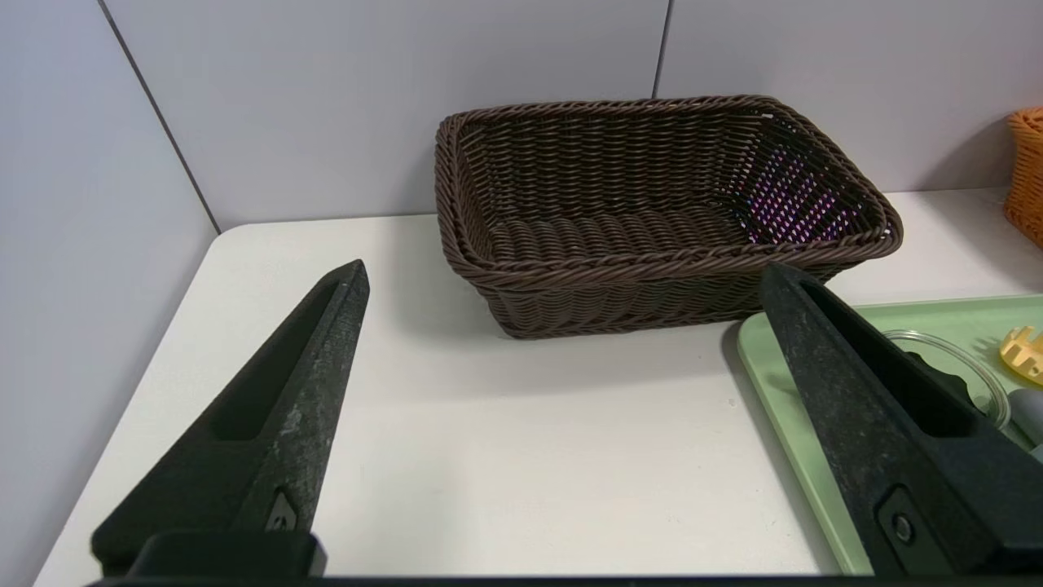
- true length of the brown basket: 29.9 cm
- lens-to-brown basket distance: 48.7 cm
